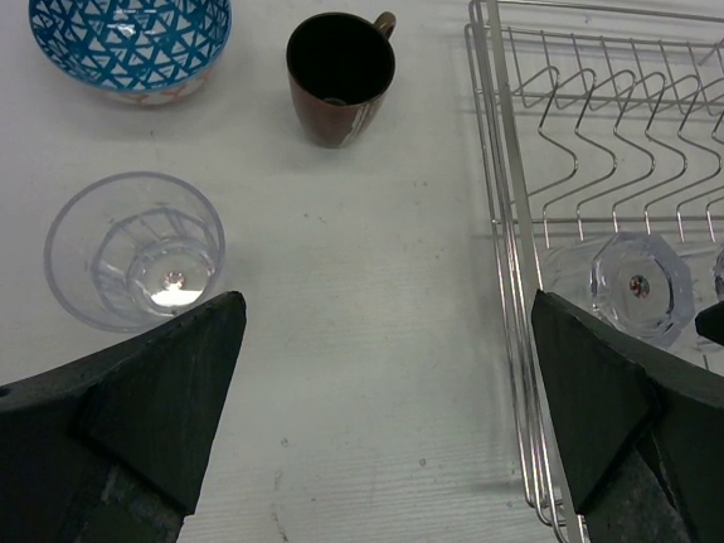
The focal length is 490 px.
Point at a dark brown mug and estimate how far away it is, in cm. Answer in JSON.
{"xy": [340, 54], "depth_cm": 33.4}
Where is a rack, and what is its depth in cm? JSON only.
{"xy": [639, 105], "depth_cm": 44.5}
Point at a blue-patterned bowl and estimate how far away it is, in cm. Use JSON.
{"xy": [130, 14], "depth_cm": 34.9}
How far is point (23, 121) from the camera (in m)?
0.331
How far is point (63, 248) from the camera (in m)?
0.258
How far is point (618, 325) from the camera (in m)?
0.259
